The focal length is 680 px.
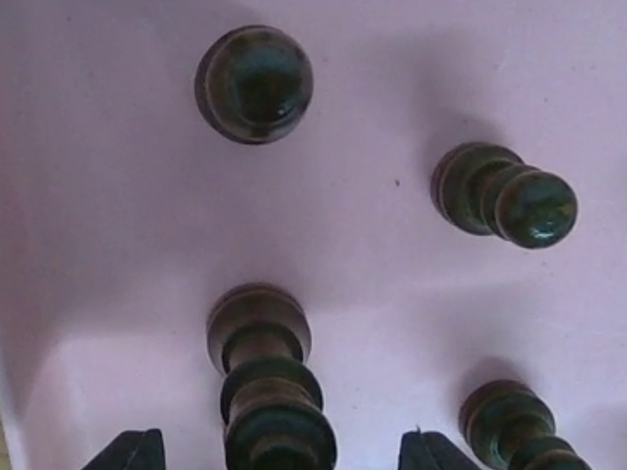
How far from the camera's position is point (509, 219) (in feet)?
0.311

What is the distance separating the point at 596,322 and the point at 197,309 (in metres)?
0.073

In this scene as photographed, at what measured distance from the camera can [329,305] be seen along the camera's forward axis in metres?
0.119

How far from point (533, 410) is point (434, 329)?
2.2 centimetres

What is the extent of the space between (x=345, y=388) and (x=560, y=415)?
4.2cm

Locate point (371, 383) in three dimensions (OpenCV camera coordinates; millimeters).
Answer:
(10, 27, 123)

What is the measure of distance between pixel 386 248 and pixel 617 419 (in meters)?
0.058

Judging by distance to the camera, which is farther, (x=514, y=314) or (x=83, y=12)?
(x=514, y=314)

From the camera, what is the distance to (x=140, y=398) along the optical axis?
0.117 meters

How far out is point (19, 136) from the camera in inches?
4.13

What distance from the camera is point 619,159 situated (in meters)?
0.121

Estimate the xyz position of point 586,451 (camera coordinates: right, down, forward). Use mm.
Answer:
(52, 42, 132)

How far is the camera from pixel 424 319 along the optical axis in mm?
122

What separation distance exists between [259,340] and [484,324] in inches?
1.70

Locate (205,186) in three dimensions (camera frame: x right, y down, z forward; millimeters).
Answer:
(-18, -8, 112)

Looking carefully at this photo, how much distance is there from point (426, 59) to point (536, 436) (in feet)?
0.214

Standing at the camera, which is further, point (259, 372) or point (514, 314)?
point (514, 314)

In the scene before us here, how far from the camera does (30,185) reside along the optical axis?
107mm

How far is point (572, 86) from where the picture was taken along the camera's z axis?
117mm

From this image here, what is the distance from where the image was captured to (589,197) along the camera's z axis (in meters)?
0.122

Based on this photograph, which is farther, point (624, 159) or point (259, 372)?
point (624, 159)
